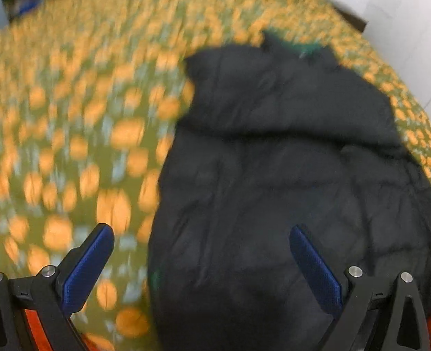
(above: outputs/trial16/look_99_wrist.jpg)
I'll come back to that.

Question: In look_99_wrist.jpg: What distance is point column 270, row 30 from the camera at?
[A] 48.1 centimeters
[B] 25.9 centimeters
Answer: [A] 48.1 centimeters

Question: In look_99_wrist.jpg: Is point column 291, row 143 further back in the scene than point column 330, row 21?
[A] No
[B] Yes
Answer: [A] No

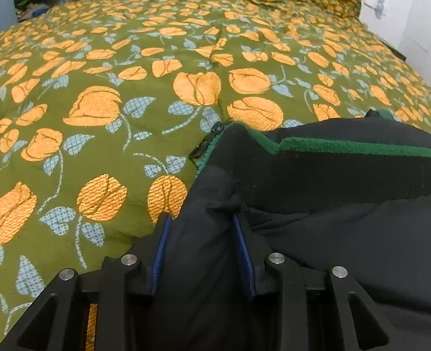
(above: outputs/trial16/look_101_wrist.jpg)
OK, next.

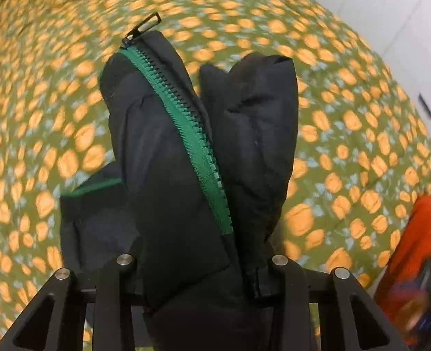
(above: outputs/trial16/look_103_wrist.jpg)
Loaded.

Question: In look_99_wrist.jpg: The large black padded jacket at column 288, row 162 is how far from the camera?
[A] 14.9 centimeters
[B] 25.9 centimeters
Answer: [B] 25.9 centimeters

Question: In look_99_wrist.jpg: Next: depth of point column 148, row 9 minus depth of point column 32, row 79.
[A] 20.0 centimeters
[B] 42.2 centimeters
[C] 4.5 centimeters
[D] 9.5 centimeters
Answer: [A] 20.0 centimeters

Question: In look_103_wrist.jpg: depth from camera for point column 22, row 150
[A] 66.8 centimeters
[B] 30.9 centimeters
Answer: [B] 30.9 centimeters

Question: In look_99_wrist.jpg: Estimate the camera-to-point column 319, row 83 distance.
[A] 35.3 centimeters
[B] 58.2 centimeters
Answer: [A] 35.3 centimeters

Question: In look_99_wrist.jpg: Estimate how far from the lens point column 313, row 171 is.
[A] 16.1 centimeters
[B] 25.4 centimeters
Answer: [B] 25.4 centimeters

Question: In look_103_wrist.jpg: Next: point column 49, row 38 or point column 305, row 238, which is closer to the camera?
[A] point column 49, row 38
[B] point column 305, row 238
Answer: [B] point column 305, row 238

